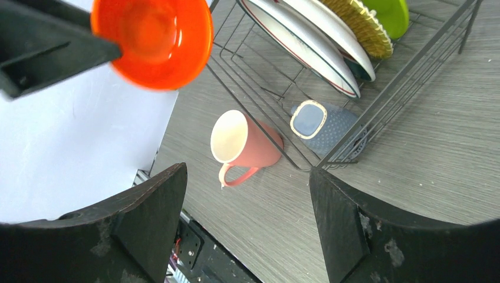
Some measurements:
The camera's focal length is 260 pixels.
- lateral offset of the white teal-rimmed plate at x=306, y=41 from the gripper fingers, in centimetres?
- right: 5.4 centimetres
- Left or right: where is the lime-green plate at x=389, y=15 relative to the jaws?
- right
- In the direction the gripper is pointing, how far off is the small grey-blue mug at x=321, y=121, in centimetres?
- 10.8 centimetres
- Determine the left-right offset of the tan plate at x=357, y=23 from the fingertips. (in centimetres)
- right: 11.1 centimetres
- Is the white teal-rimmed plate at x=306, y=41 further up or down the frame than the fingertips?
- up
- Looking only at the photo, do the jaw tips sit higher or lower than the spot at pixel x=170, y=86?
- lower
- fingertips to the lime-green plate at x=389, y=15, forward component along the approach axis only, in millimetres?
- 202 millimetres
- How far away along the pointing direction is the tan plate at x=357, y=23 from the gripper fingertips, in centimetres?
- 17.7 centimetres
